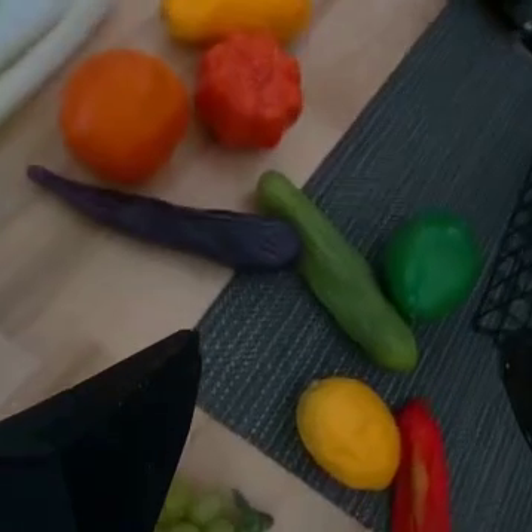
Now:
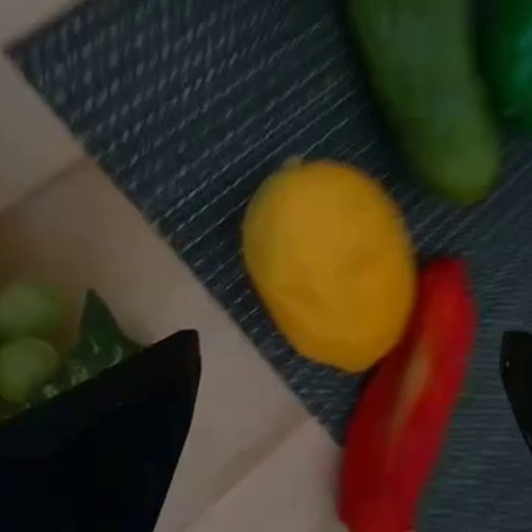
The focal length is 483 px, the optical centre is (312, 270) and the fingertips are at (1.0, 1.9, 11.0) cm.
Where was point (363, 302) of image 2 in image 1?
[374, 445]
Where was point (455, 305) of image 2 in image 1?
[426, 429]
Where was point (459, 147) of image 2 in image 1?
[392, 348]
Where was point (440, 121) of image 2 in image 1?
[378, 337]
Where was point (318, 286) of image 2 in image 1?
[348, 444]
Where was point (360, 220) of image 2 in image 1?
[358, 405]
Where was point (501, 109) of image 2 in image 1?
[406, 317]
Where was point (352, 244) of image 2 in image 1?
[358, 417]
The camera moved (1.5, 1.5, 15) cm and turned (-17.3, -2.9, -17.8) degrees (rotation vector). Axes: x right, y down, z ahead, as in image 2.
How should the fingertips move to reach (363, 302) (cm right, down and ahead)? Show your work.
In image 1: (374, 445)
Lens distortion: small
With the camera's turn undone = (374, 445) rotated by (17.3, 2.9, 17.8) degrees = (362, 308)
Disparity in y = 308 − 302 = 6 px, too small to triangulate
Depth by eye ≈ 15.3 cm
Right of the camera = (x − centre x) × depth ÷ focal length = (363 − 312) × 15.3 ÷ 483 = 1.6 cm
Down from the camera = (y − centre y) × depth ÷ focal length = (302 − 270) × 15.3 ÷ 483 = 1.0 cm
From the fingertips = (right, down, depth) − fingertips = (1.6, 1.0, 15.3) − (1.0, 1.9, 11.0) = (0.6, -0.9, 4.3) cm
Between the fingers? no
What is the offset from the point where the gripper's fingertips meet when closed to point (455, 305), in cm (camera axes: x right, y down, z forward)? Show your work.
In image 1: (426, 429)
Lens distortion: small
With the camera's turn undone = (426, 429) rotated by (17.3, 2.9, 17.8) degrees = (414, 310)
Disparity in x = 414 − 455 = -41 px
Pixels from centre = 414 − 312 = 102 px
Depth = (focal length × move right − pixels from centre × move ahead) ÷ disparity = (483 × 1.5 − 102 × 15) ÷ (-41) = (724.5 − 1530) ÷ (-41) = -805.5 ÷ (-41) = 19.6 cm
Right of the camera = (x − centre x) × depth ÷ focal length = (455 − 312) × 19.6 ÷ 483 = 5.8 cm
Down from the camera = (y − centre y) × depth ÷ focal length = (305 − 270) × 19.6 ÷ 483 = 1.4 cm
From the fingertips = (right, down, depth) − fingertips = (5.8, 1.4, 19.6) − (1.0, 1.9, 11.0) = (4.8, -0.5, 8.6) cm
Between the fingers? no
